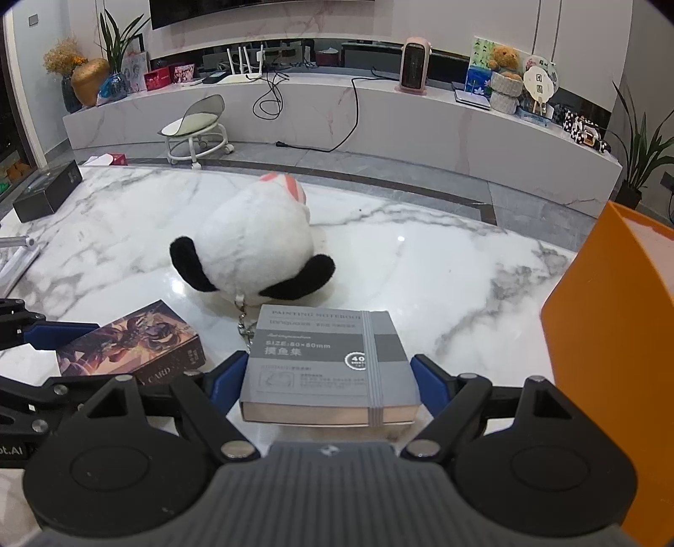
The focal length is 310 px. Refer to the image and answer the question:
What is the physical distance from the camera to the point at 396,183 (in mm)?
1120

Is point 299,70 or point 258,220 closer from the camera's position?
point 258,220

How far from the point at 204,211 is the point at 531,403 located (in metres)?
0.331

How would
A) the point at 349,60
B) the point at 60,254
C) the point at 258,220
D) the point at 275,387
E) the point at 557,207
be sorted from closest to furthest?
the point at 275,387 → the point at 258,220 → the point at 60,254 → the point at 557,207 → the point at 349,60

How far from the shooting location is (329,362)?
0.447ft

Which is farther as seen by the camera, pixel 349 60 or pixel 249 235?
pixel 349 60

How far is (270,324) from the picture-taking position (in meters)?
0.157

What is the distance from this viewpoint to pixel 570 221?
1.028 meters

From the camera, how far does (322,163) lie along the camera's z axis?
1.217 m

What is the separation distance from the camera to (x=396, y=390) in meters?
0.123

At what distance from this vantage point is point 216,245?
18.9 cm

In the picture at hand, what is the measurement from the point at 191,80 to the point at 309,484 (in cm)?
191.7

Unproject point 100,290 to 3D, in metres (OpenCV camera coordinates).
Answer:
(-0.216, 0.007, 0.238)

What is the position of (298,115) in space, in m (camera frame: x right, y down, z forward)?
(-0.138, -0.717, 1.213)

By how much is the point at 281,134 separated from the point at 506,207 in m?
1.003

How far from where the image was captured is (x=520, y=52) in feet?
2.883

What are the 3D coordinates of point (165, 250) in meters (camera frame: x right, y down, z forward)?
(-0.159, -0.032, 0.274)

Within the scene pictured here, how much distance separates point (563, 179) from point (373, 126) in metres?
0.849

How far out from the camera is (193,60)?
1.343 metres

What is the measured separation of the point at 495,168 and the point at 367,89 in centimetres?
61.2

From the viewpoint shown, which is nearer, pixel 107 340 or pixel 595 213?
pixel 107 340

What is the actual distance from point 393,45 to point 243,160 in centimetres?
87.1

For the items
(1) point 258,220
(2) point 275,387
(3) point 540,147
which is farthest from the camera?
(3) point 540,147
